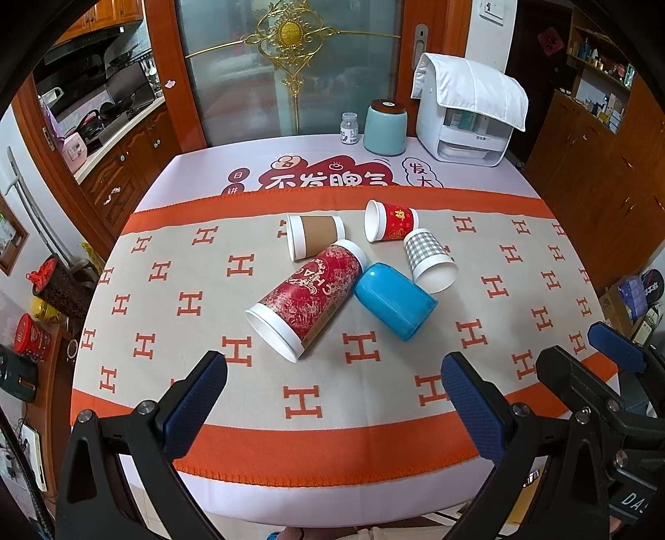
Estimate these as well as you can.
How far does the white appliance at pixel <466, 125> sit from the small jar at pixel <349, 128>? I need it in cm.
Approximately 34.2 cm

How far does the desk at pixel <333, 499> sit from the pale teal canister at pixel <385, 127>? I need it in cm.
Approximately 77.7 cm

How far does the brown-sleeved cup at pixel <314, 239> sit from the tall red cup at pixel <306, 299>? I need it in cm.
Approximately 12.7 cm

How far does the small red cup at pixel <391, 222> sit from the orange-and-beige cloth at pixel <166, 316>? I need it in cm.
Approximately 42.9 cm

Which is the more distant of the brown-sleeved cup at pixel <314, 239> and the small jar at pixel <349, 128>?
The small jar

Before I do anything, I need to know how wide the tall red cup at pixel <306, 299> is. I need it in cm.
Approximately 7.8 cm

